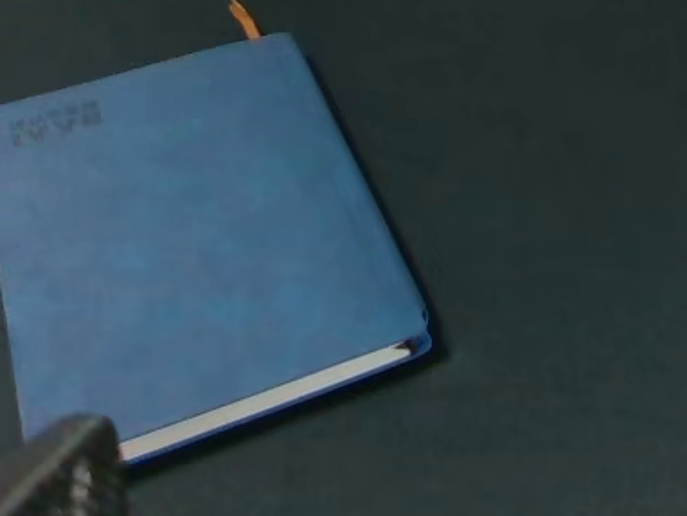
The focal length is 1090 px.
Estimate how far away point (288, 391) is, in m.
0.416
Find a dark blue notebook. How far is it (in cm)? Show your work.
Pixel: (182, 245)
Opposite edges: (2, 301), (359, 168)
Apparent size = √((359 − 2)² + (301 − 168)²) = 381 px
Physical size ≈ 15.4 cm
Distance = focal length × physical size / apparent size = 1090 × 15.4 / 381 = 44.1 cm
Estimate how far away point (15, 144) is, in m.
0.501
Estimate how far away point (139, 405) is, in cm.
40.8
